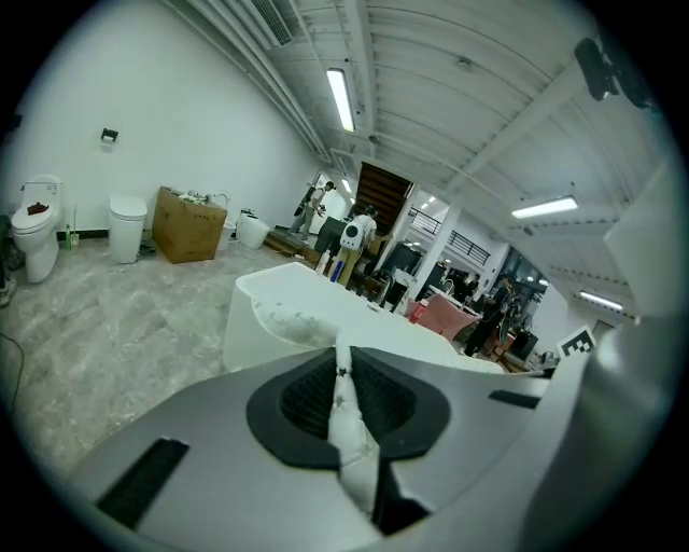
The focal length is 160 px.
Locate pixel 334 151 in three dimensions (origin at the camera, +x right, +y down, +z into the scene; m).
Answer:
(-0.217, -2.848, 3.333)

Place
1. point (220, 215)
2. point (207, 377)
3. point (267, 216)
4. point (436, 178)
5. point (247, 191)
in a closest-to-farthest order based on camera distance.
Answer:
point (207, 377), point (220, 215), point (247, 191), point (436, 178), point (267, 216)

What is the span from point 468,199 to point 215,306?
468.2 centimetres

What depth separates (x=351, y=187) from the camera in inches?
221.25

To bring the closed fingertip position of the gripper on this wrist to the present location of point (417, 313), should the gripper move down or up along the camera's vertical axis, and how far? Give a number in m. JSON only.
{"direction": "down", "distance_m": 0.276}

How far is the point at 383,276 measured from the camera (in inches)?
144.72

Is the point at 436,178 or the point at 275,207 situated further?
the point at 275,207

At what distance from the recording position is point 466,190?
276.2 cm

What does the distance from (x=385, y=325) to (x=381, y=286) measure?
253.6 centimetres

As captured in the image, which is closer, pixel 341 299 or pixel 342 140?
pixel 341 299

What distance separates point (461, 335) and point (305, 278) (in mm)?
4508

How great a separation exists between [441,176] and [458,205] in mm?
741

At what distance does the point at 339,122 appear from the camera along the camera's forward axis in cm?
244.4

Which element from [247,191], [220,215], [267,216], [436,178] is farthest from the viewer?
[267,216]

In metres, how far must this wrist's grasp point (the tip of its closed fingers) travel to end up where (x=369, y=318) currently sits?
0.922

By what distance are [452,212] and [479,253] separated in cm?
414.2

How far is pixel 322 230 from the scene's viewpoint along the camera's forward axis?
358.6cm

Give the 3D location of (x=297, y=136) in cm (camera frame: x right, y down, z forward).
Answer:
(-100.2, -296.5, 288.2)

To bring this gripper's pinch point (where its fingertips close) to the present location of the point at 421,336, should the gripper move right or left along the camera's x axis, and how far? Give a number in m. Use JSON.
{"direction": "right", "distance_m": 0.548}

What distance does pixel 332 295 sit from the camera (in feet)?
3.426

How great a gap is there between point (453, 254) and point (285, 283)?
702.0cm

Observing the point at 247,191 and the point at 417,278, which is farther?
the point at 417,278

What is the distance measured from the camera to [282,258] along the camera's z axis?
3.135m

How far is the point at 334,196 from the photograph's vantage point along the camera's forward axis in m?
6.165

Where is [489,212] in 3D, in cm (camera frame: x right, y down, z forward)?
(340.9, -137.4, 291.7)

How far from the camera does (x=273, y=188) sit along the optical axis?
3.185 metres

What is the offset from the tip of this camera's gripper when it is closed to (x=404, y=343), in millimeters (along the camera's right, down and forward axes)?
(342, 360, 748)
